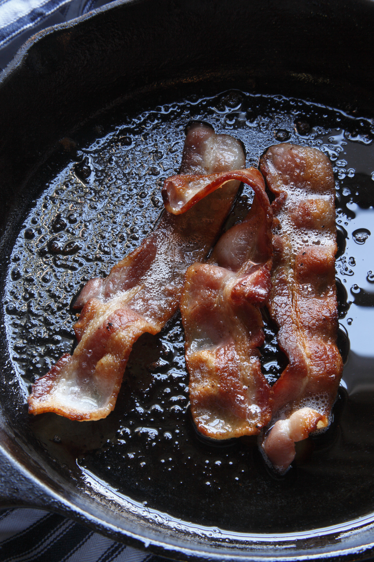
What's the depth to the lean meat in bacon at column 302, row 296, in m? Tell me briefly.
Roughly 0.277 meters from the viewpoint.
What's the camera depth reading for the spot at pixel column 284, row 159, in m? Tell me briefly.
Depth: 0.300 meters.
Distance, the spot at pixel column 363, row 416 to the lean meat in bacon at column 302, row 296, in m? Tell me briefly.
About 0.062 meters apart.
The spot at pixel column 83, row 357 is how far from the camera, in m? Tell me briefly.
About 0.268 meters from the camera.
